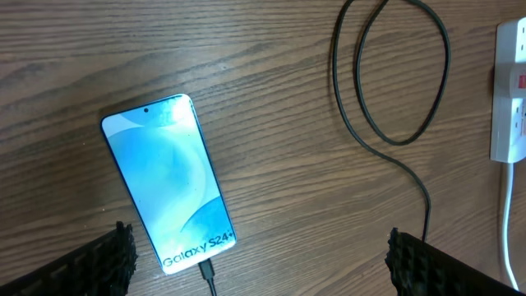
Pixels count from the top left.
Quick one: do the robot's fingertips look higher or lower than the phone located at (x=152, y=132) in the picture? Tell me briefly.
In the picture, the robot's fingertips appear lower than the phone located at (x=152, y=132).

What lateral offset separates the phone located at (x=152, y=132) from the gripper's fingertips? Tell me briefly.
93 mm left, roughly.

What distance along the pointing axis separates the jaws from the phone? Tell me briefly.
Still 136 mm.

